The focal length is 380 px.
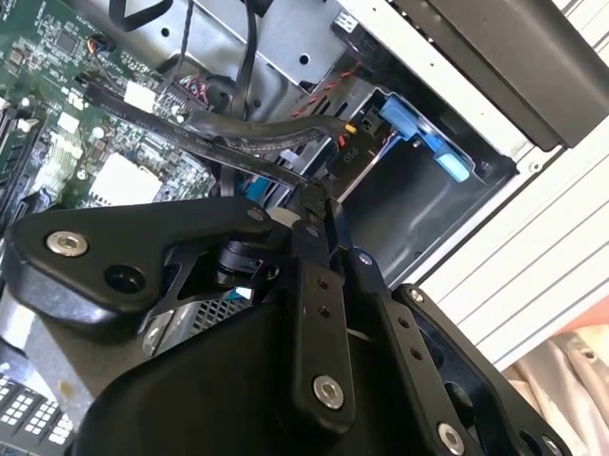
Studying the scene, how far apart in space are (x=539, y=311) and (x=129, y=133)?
43.2 cm

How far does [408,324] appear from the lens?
94mm

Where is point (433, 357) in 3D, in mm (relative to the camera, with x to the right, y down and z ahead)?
(37, 37, 106)

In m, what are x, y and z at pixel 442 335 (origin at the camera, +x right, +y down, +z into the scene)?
(0.038, 0.030, 0.104)

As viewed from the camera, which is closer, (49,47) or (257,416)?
(257,416)

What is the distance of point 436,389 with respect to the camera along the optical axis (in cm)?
7.5

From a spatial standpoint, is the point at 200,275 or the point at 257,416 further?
the point at 200,275

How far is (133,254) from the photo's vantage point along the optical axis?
7.4 cm

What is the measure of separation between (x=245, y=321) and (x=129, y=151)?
0.26 m

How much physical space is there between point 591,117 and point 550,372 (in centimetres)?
64.0

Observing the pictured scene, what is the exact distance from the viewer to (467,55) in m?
0.13

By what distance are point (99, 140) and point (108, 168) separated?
0.02 metres

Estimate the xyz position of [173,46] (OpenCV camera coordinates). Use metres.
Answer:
(-0.096, -0.134, 0.276)

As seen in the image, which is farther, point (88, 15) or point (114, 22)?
point (88, 15)

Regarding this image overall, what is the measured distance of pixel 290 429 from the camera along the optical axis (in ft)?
0.20

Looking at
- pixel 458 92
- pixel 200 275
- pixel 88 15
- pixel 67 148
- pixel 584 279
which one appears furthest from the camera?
pixel 584 279

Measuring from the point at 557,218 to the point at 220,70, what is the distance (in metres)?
0.32

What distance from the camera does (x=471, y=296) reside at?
0.39 meters

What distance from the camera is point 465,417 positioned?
3.61 inches

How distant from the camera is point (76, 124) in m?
0.29

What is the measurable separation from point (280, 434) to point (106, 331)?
0.114ft

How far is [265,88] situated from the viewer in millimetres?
288

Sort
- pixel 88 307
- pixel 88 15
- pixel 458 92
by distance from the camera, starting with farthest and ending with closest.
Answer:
pixel 88 15
pixel 458 92
pixel 88 307
